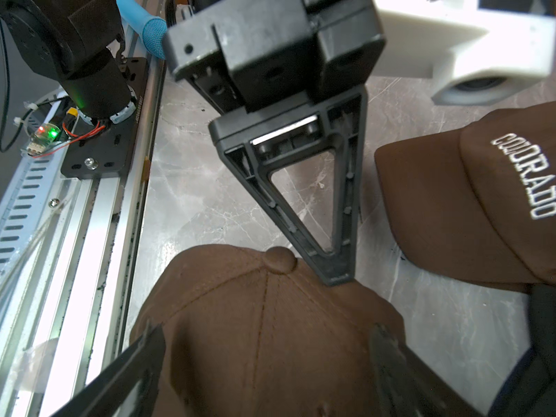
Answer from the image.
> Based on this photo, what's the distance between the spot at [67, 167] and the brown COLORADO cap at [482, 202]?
About 423 millimeters
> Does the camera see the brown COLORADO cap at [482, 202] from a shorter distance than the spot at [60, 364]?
No
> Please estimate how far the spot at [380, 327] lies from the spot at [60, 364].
About 241 millimeters
